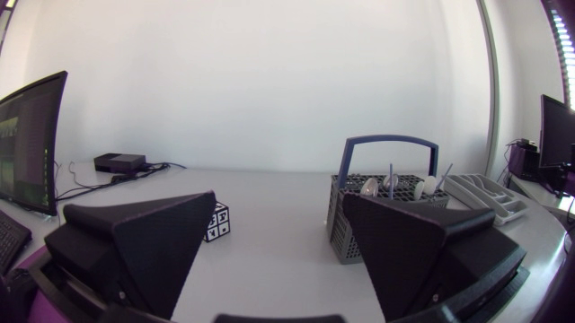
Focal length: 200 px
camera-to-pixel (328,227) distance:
15.3 inches.
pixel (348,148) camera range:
12.5 inches.
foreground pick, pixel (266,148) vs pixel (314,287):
Pixel (314,287).
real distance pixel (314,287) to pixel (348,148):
8.9 inches.
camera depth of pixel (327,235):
15.2 inches.
